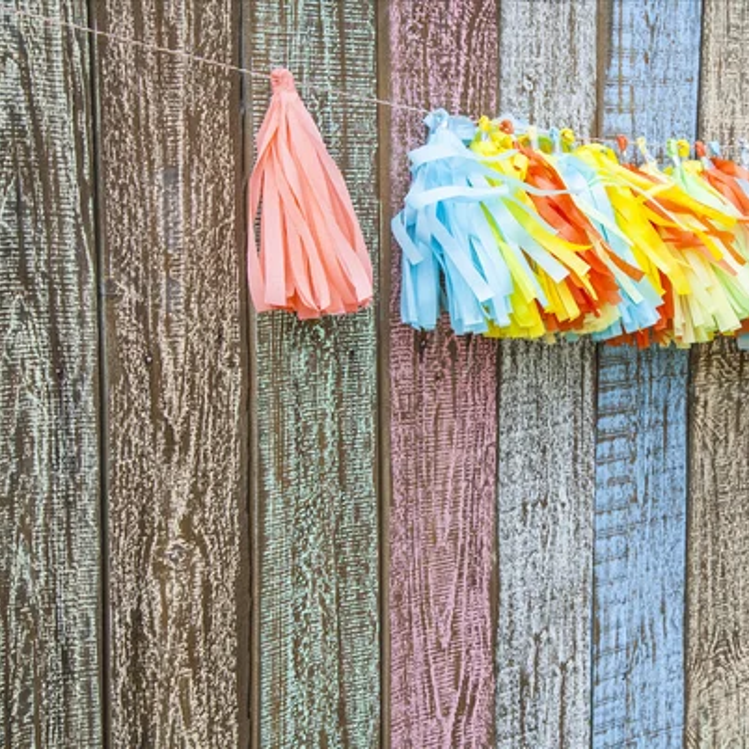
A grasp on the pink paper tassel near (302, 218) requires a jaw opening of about 0.12 metres.
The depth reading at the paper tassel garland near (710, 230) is 2.28 metres.
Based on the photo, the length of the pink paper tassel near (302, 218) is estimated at 0.30 metres.
